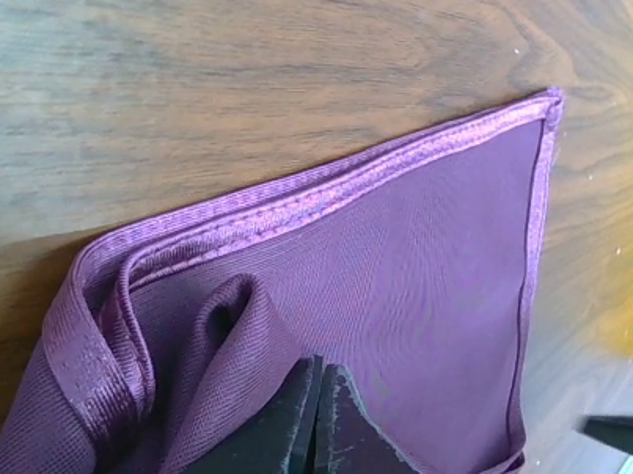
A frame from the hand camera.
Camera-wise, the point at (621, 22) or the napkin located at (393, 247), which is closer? The napkin located at (393, 247).
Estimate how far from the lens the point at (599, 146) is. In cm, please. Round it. 29 cm.
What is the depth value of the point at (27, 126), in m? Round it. 0.09 m.
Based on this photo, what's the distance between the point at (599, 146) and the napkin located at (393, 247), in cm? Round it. 18 cm.
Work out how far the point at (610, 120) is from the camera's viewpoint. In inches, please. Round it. 12 in.
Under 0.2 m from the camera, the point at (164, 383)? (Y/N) Y.
